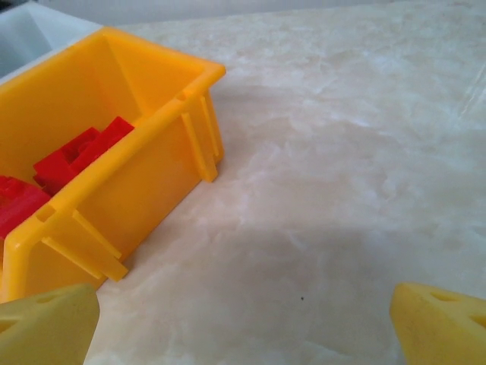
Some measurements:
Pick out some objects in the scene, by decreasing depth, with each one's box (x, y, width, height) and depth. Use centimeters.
- white plastic bin: [0, 2, 101, 82], 27.8 cm
- red plastic block: [34, 128, 65, 67], 20.2 cm
- red plastic block: [71, 117, 63, 55], 19.9 cm
- red plastic block: [0, 176, 50, 64], 17.7 cm
- yellow plastic bin: [0, 27, 225, 274], 14.5 cm

